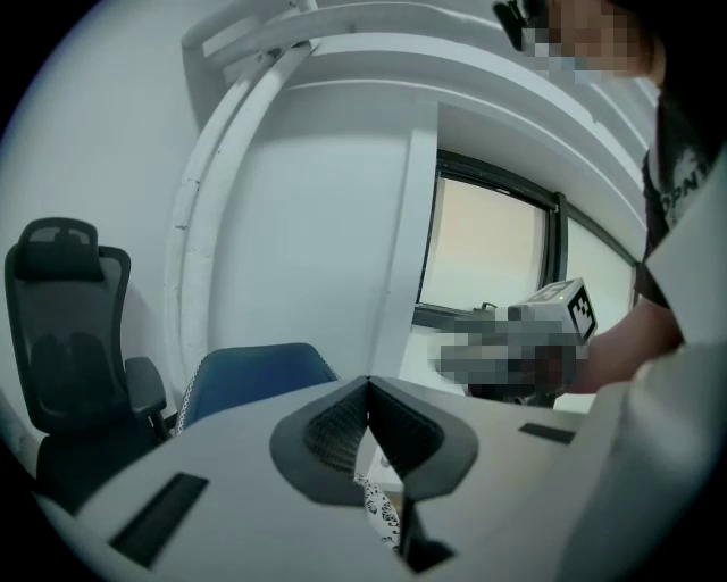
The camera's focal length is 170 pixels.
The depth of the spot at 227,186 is 38.4 centimeters.
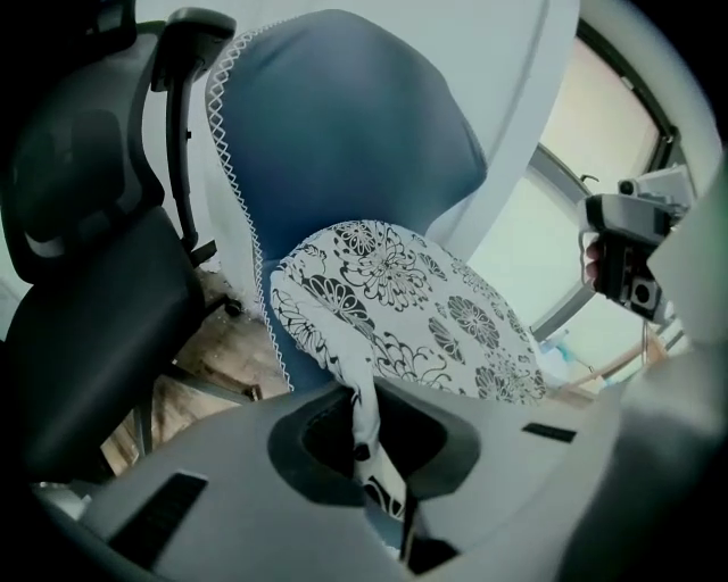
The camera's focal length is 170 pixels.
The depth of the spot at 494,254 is 48.2 centimeters.
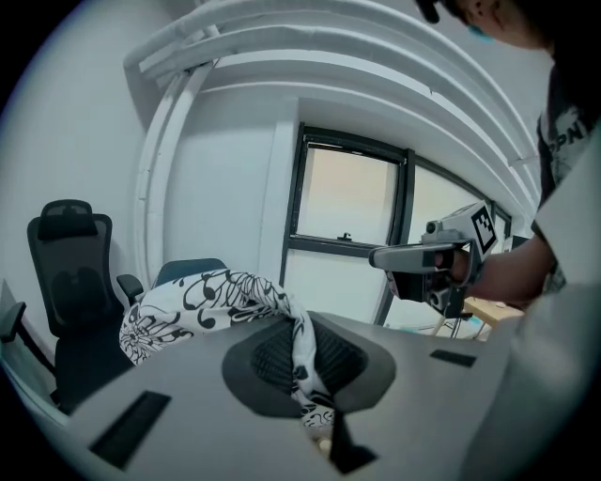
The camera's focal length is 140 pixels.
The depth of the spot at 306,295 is 114.0 centimeters.
